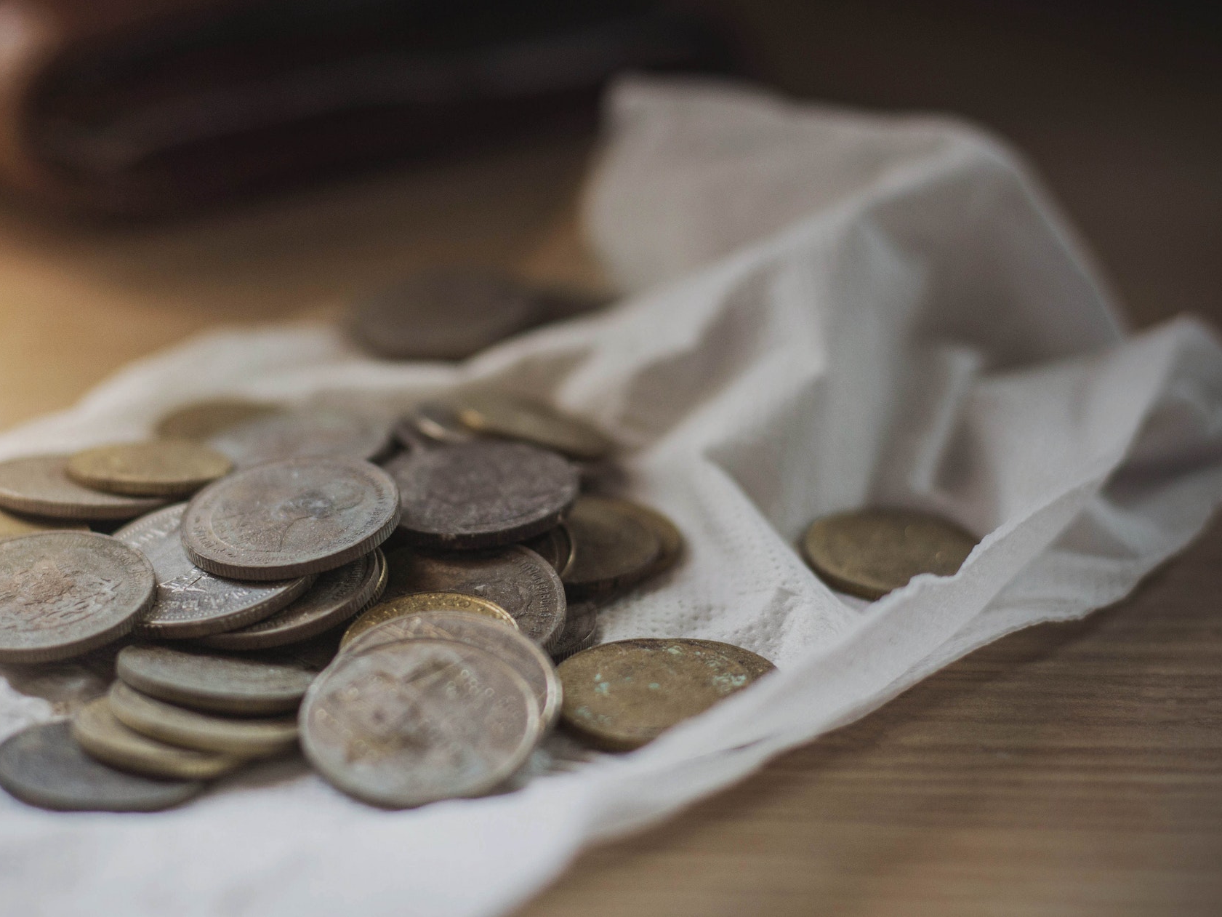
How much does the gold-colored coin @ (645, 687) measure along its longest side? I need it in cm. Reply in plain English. Taking its longest dimension, the gold-colored coin @ (645, 687) measures about 2.2 centimeters.
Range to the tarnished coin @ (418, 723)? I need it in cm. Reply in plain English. The z-distance from the camera to the tarnished coin @ (418, 723) is 17.7 centimeters.
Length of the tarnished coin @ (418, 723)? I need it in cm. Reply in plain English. Based on the photo, the length of the tarnished coin @ (418, 723) is estimated at 2.4 centimeters.
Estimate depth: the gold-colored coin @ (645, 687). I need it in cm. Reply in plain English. The gold-colored coin @ (645, 687) is at a depth of 18.8 centimeters.
